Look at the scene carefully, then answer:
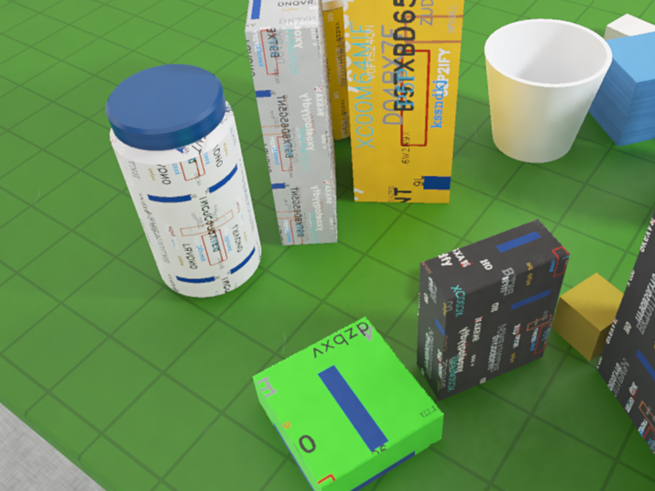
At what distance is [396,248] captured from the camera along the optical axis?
0.485 meters

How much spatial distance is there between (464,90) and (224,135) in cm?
28.7

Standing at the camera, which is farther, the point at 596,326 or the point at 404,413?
the point at 596,326

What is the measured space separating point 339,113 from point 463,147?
101mm

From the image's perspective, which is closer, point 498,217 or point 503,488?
point 503,488

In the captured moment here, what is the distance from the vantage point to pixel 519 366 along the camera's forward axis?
41.4 cm

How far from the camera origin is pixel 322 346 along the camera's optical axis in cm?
40.1

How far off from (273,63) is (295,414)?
0.190 metres

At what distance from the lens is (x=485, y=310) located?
35.4 centimetres

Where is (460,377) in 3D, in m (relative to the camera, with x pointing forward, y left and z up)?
(0.393, -0.074, -0.074)

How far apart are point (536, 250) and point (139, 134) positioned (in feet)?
0.695

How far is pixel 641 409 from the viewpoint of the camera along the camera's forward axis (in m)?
0.372

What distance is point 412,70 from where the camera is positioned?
432mm

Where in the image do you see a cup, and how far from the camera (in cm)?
(536, 107), 48.8 cm

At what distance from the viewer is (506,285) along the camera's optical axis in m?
0.346

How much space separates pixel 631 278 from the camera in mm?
347

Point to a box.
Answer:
[294, 95]

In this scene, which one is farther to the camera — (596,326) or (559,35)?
(559,35)

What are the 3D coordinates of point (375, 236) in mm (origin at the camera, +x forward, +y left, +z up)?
(494, -34, 6)

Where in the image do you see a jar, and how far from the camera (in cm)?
(186, 177), 38.6 cm
